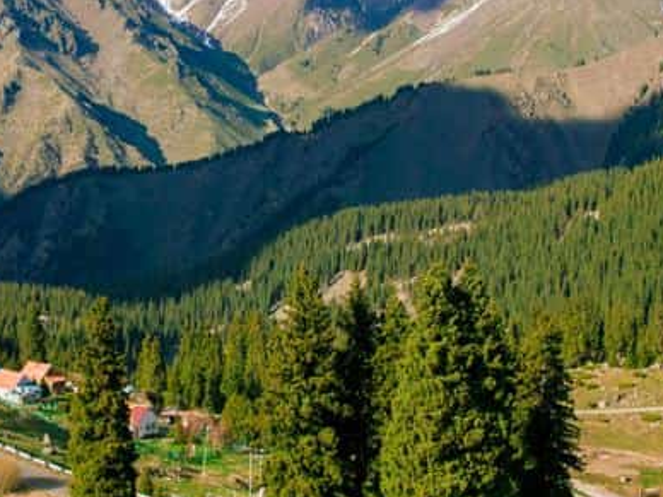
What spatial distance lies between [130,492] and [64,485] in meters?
17.8

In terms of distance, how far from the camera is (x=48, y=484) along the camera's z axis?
2848 inches

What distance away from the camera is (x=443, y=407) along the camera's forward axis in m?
43.5

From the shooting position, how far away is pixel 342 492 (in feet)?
157

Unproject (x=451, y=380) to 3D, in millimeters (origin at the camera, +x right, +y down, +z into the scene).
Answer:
(4701, 5224, 43706)

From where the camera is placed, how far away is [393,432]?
1773 inches

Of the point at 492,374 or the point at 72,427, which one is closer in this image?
the point at 492,374

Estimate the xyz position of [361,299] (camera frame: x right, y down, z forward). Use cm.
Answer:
(135, 251, 5311)

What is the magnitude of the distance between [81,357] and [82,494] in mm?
7210

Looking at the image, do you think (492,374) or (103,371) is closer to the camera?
(492,374)

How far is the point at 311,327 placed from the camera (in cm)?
4882

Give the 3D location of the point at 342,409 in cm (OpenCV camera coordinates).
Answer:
(33, 720, 4846)

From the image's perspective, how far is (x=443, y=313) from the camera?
4452cm

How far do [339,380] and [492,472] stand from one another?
27.0 feet

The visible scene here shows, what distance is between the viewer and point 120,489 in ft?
184

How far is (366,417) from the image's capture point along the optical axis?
5006cm

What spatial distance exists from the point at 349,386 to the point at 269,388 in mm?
3892

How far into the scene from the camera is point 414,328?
4590cm

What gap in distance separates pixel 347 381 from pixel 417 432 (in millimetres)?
6553

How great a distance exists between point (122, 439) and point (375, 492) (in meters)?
15.3
